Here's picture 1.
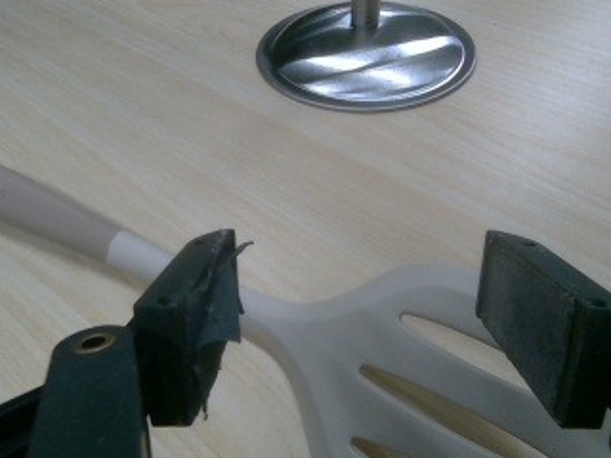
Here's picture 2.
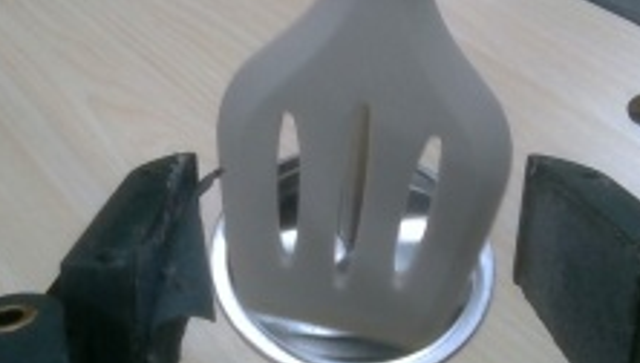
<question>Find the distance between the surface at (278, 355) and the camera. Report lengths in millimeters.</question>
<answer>295</answer>
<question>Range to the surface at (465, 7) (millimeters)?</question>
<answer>492</answer>
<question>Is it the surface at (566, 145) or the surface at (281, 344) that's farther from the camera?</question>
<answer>surface at (566, 145)</answer>
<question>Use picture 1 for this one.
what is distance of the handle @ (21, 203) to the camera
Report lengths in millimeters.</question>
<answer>204</answer>
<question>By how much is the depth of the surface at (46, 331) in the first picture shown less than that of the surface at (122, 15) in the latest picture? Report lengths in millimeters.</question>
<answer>300</answer>
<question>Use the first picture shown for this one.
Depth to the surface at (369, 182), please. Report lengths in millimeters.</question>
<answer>205</answer>
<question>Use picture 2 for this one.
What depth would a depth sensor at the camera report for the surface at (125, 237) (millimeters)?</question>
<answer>74</answer>
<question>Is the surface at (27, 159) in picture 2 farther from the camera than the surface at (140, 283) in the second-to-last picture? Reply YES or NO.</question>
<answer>YES.</answer>
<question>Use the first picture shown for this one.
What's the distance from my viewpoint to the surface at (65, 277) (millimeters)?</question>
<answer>186</answer>
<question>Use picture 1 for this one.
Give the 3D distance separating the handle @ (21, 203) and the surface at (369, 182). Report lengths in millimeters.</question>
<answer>169</answer>
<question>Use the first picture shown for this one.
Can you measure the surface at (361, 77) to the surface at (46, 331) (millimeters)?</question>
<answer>211</answer>
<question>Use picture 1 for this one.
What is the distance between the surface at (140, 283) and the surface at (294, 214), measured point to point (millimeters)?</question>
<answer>74</answer>
